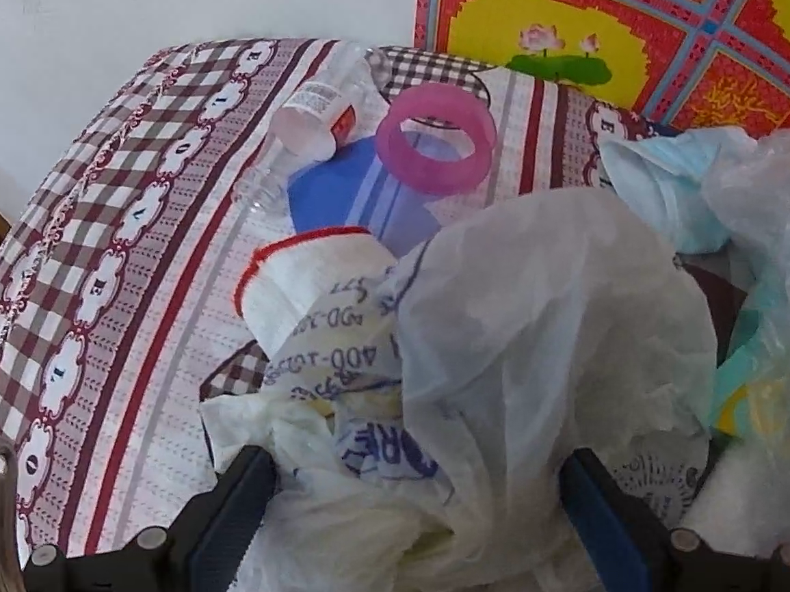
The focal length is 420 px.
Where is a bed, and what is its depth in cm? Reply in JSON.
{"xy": [56, 283], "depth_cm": 13.5}
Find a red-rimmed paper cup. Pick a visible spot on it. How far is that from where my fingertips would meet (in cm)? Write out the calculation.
Where the fingertips would meet: pixel (414, 449), depth ~ 13.1 cm
Red-rimmed paper cup: pixel (309, 283), depth ~ 11.0 cm
Forward = object depth - fingertip depth = 11.0 - 13.1 = -2.1 cm
Right of the fingertips ~ -2.8 cm
Down from the fingertips ~ -5.0 cm
Straight-line distance = sqrt(forward**2 + right**2 + down**2) = sqrt((-2.1)**2 + (-2.8)**2 + (-5.0)**2) = 6.1 cm
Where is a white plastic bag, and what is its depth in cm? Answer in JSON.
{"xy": [501, 420], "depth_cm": 8.0}
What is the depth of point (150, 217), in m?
0.148
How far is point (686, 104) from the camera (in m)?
0.175
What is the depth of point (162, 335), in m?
0.130
